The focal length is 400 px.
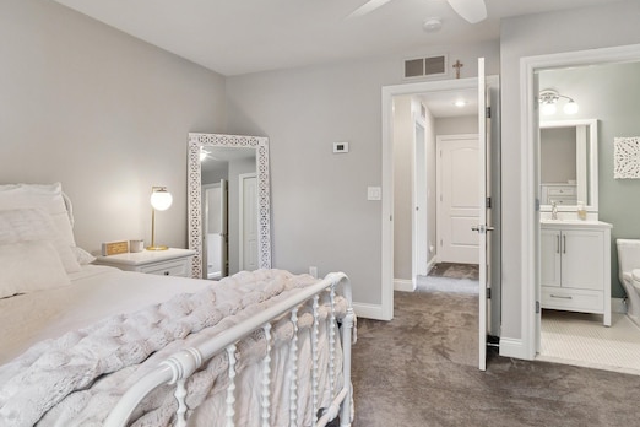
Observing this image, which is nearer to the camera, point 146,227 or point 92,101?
point 92,101

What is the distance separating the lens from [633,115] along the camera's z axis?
407 centimetres

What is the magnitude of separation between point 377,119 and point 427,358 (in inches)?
82.8

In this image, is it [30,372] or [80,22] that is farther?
[80,22]

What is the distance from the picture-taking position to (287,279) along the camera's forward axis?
175 centimetres

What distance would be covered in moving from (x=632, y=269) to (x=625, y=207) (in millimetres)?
598

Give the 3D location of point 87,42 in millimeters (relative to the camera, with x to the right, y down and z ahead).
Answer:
(-1707, -1256, 2821)

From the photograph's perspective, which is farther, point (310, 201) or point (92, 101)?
point (310, 201)

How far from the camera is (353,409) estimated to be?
2248 mm

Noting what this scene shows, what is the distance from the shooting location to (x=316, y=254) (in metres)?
4.11

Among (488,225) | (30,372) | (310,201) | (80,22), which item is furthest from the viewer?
(310,201)

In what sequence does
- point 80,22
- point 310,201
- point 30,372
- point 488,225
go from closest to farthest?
point 30,372, point 80,22, point 488,225, point 310,201

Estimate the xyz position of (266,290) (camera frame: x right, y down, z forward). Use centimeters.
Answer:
(-20, 29, 152)

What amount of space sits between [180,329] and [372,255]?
296cm

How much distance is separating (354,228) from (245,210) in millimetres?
1127

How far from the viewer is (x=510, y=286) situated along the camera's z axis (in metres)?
3.10

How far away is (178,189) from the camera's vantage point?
3.77m

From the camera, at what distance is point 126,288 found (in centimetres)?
198

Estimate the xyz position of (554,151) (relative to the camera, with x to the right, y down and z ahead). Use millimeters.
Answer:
(2414, -646, 4329)

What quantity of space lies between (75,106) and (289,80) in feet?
6.82

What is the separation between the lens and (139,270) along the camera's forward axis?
9.25 feet

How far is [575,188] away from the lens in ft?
14.0

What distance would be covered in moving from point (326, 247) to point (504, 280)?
162cm
